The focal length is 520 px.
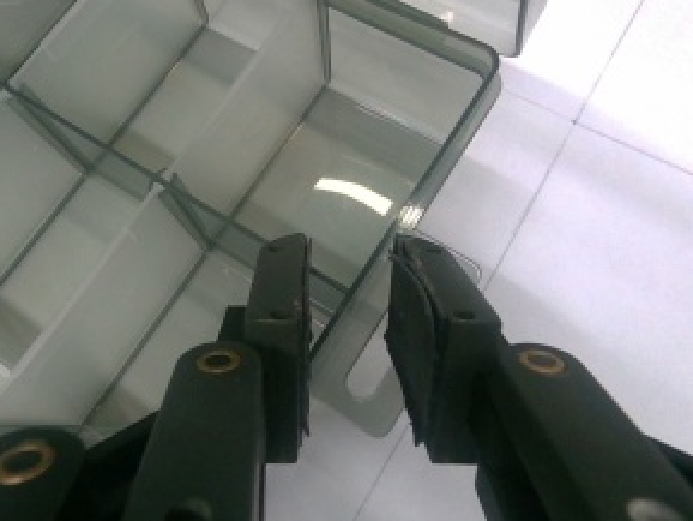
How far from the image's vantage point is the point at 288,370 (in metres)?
0.07

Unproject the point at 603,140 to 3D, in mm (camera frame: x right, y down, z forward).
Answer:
(76, -35, 160)

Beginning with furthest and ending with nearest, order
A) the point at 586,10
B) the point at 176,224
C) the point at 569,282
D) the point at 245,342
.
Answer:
the point at 586,10
the point at 569,282
the point at 176,224
the point at 245,342

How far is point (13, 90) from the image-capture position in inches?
4.67

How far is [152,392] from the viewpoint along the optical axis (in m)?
0.14

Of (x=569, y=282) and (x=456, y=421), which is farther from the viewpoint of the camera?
(x=569, y=282)

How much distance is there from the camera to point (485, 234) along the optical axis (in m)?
0.15

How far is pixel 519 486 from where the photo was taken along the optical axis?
6.2 cm

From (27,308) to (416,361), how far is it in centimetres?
12.0

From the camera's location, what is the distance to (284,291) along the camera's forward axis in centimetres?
8.0

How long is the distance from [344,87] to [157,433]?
5.24 inches

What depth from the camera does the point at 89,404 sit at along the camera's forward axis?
0.433ft

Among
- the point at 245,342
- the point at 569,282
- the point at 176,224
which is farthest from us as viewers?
the point at 569,282

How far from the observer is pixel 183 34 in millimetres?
166

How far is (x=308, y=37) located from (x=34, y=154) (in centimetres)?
8.0

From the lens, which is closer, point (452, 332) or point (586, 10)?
point (452, 332)

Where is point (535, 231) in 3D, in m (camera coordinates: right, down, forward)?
(0.053, -0.008, 0.152)

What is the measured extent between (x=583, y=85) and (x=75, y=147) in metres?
0.15

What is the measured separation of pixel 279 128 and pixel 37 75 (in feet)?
0.21

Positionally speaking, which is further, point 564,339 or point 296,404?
point 564,339

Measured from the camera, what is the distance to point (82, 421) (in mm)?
132

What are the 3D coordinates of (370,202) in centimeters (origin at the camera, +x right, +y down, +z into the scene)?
(0.7, -1.7, 15.4)
